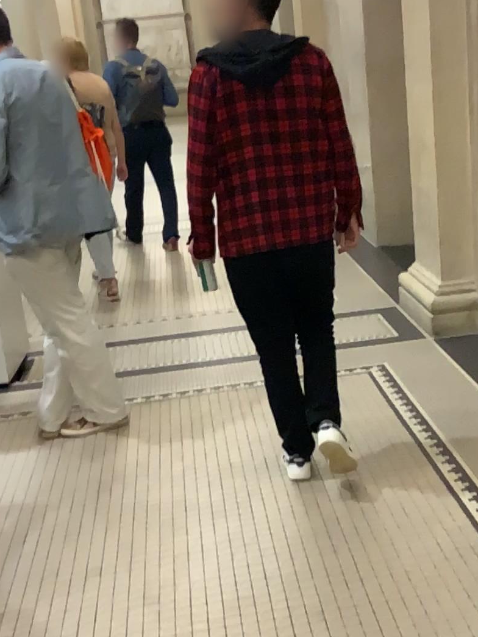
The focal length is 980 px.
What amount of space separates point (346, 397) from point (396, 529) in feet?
4.30

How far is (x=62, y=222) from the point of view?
3.91 metres

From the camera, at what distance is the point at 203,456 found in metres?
3.83

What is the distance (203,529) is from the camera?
3211 mm

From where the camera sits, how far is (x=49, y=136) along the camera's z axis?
150 inches

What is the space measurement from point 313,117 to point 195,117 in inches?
14.9

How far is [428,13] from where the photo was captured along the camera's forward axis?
4.70 metres

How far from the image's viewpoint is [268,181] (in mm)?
3108

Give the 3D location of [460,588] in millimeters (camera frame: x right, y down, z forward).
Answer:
(615, 752, 2671)

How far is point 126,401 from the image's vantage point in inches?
177

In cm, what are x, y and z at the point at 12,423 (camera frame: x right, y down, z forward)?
(-101, 47, 444)

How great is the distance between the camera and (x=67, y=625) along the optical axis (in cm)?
272

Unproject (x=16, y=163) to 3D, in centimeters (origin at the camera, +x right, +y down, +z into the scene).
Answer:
(-84, -59, 378)

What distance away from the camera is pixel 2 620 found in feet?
9.14
